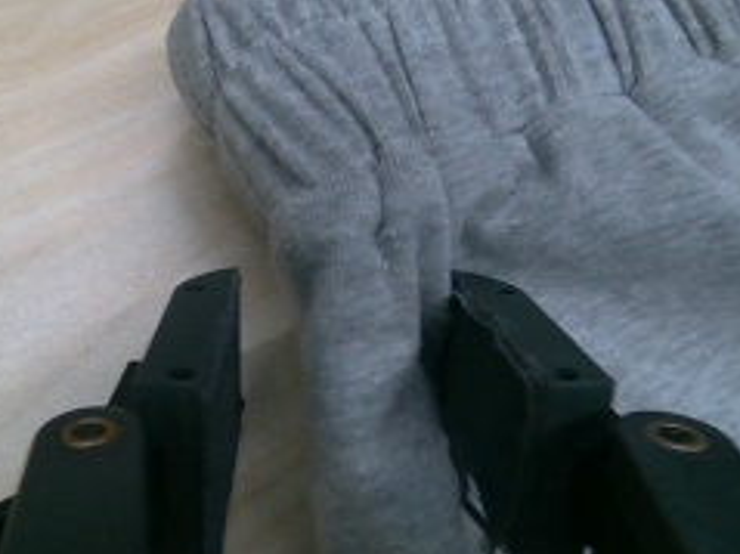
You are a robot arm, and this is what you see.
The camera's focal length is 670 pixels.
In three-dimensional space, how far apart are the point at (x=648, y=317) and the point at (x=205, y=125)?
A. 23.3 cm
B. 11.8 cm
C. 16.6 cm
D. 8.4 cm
D

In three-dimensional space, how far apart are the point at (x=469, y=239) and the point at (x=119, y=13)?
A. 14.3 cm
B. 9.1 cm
B

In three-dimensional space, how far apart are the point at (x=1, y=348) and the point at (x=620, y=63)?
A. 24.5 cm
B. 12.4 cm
B

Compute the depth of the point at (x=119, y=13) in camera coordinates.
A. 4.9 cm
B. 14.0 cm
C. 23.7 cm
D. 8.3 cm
B

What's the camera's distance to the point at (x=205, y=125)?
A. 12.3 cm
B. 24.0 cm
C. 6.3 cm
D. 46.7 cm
A

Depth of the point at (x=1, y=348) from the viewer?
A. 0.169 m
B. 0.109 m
B

